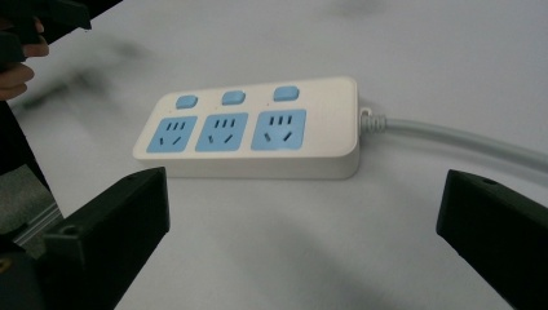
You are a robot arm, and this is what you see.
What's the z-distance of pixel (357, 257) from the camera (m)? Just the number.
=> 0.156
Of pixel (416, 147) and pixel (78, 229), which has the smaller depth?
=> pixel (78, 229)
Do you think pixel (370, 133) or pixel (278, 21) is closer to the camera?
=> pixel (370, 133)
What's the camera's distance to pixel (352, 195) (m)? Just the number.
=> 0.178
Need depth of pixel (278, 97) from the camera. Use m. Just the number.
=> 0.204
